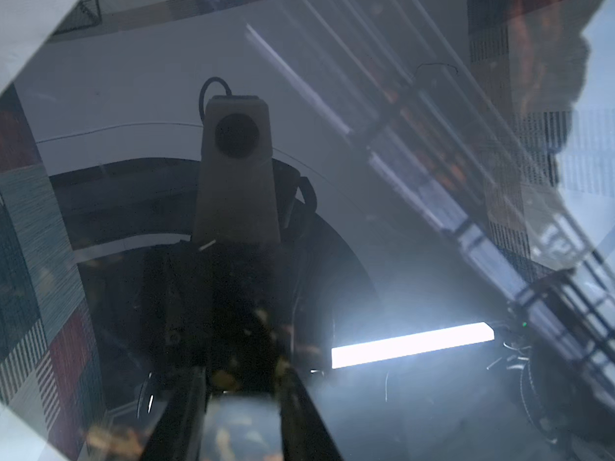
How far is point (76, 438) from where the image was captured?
0.100 meters

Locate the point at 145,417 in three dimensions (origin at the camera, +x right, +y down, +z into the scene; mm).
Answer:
(-52, 56, 102)

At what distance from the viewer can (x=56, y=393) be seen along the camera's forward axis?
9.5cm

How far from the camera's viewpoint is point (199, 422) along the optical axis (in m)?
0.084

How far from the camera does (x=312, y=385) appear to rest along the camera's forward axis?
0.359 feet

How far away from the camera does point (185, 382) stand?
0.085 metres

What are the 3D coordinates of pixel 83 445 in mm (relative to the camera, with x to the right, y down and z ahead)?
(-73, 66, 101)

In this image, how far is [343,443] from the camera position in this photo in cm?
11.6

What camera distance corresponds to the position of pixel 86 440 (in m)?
0.100

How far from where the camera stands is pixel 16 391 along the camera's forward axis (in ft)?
0.301

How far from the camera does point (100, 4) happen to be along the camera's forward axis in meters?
0.075
